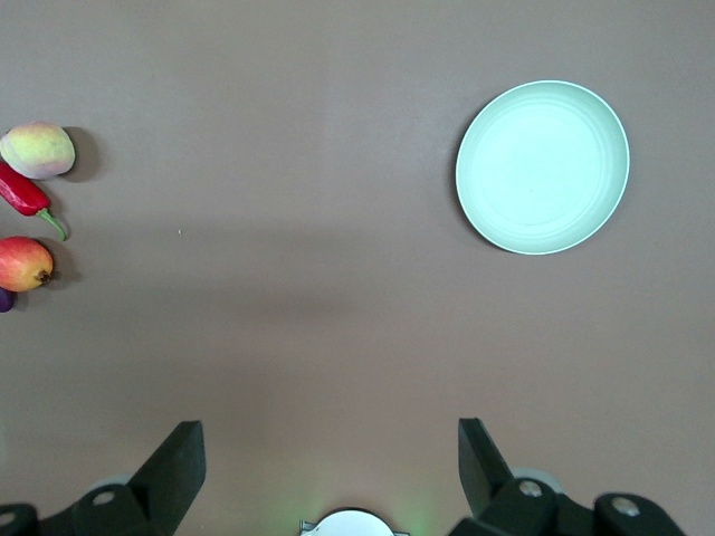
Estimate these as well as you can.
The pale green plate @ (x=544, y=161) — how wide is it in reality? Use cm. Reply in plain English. The pale green plate @ (x=544, y=161) has a width of 22.6 cm.
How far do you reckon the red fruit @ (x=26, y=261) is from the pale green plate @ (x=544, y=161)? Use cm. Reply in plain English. The red fruit @ (x=26, y=261) and the pale green plate @ (x=544, y=161) sit about 73.8 cm from each other.
